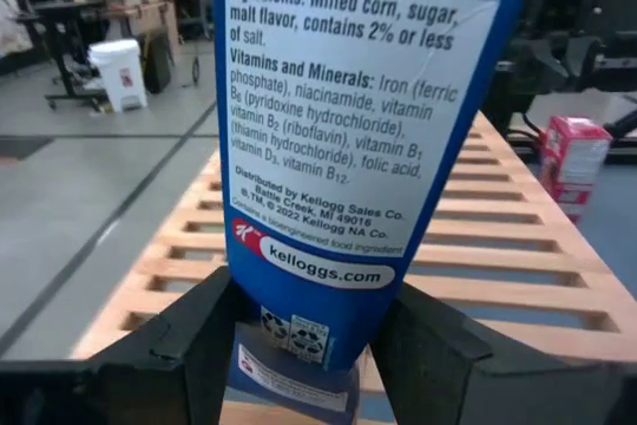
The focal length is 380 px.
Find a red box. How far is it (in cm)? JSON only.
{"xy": [575, 146], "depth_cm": 44.2}
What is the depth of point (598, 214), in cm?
50.6
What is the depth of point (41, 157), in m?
3.066
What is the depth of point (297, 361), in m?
0.094
